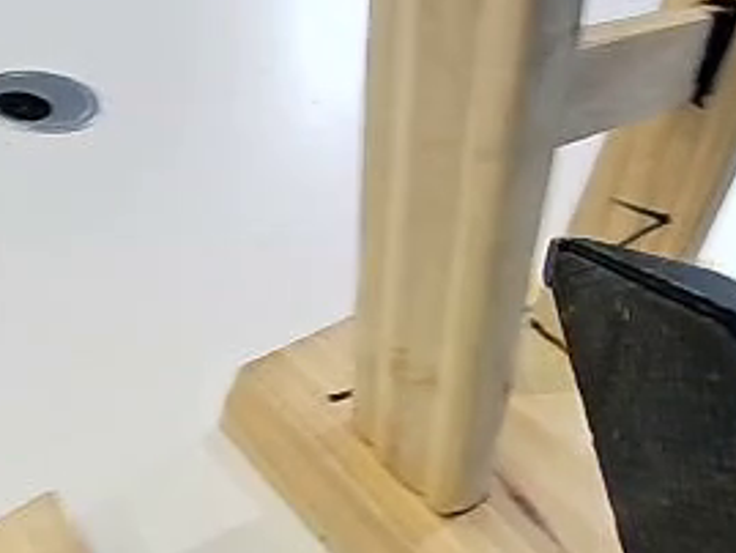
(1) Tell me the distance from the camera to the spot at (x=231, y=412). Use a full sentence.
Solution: Relative to the camera, the spot at (x=231, y=412) sits at a depth of 25.9 centimeters.
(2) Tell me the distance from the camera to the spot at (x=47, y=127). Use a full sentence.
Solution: Relative to the camera, the spot at (x=47, y=127) sits at a depth of 36.4 centimeters.
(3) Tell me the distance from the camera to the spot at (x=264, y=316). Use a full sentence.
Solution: Relative to the camera, the spot at (x=264, y=316) sits at a depth of 31.0 centimeters.
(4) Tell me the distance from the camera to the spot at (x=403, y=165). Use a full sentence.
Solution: Relative to the camera, the spot at (x=403, y=165) sits at a depth of 18.1 centimeters.
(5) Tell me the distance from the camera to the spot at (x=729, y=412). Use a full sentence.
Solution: Relative to the camera, the spot at (x=729, y=412) sits at a depth of 7.1 centimeters.
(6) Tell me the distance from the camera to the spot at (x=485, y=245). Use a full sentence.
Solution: Relative to the camera, the spot at (x=485, y=245) sits at a depth of 18.2 centimeters.
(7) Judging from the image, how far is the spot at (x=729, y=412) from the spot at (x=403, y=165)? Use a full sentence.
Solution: Between the spot at (x=729, y=412) and the spot at (x=403, y=165), the distance is 11.6 centimeters.
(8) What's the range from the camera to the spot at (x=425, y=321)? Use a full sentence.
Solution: From the lens, the spot at (x=425, y=321) is about 20.1 centimeters away.
